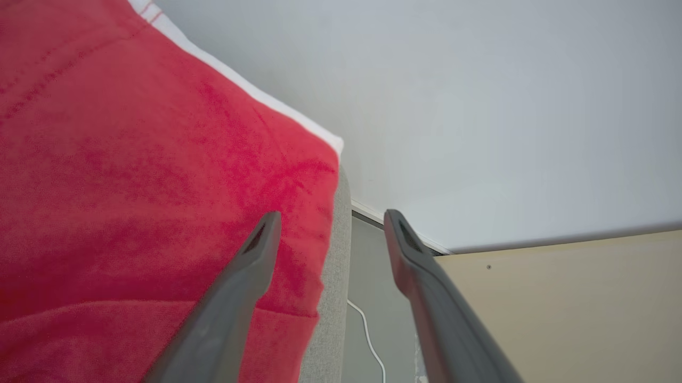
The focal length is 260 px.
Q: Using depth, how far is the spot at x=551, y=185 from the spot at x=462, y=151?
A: About 21.0 centimetres
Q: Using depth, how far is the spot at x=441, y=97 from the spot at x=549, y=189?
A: About 32.8 centimetres
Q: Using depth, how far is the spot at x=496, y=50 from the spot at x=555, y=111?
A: About 13.8 centimetres
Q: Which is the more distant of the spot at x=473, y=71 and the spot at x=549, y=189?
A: The spot at x=549, y=189
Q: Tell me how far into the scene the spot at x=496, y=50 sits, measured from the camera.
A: About 28.2 centimetres
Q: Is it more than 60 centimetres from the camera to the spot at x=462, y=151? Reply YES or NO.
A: NO
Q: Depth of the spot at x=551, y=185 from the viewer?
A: About 48.1 centimetres
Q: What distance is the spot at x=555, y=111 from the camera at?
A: About 34.1 centimetres
